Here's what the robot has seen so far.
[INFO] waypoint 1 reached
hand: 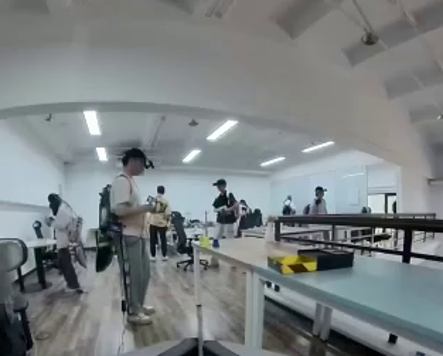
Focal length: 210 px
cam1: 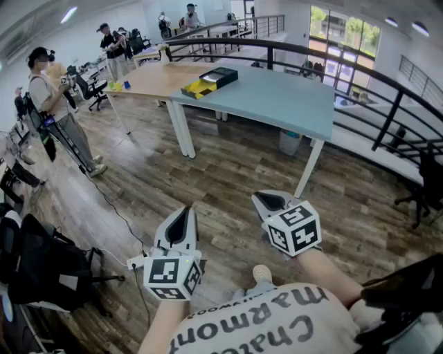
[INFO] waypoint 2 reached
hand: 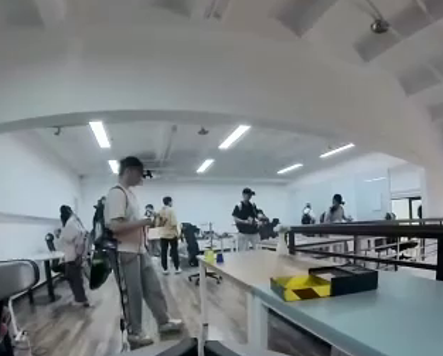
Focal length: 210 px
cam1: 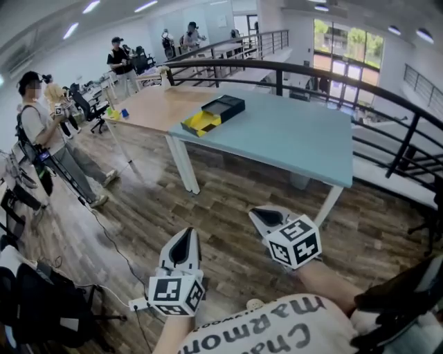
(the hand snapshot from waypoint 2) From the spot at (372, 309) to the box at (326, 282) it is 0.2m.
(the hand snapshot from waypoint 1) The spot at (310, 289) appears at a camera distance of 0.8m.
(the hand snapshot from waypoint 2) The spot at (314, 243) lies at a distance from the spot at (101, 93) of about 2.8m.
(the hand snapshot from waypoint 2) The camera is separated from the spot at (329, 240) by 2.6m.
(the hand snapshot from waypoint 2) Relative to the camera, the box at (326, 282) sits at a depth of 0.8m.
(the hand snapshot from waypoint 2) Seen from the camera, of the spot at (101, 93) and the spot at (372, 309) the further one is the spot at (101, 93).
